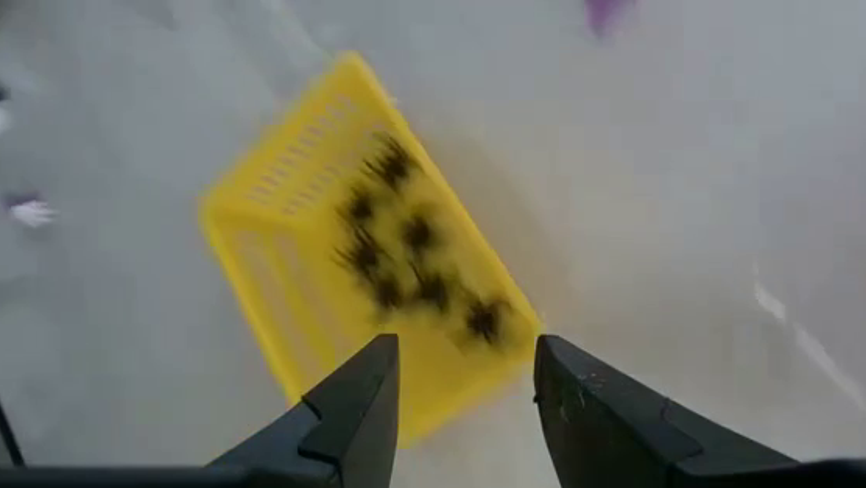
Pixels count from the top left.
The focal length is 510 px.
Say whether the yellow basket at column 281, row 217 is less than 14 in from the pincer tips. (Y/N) Y
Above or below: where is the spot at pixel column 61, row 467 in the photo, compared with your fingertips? Below
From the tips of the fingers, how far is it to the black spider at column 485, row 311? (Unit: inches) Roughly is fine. About 5 in
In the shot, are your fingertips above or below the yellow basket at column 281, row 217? Below
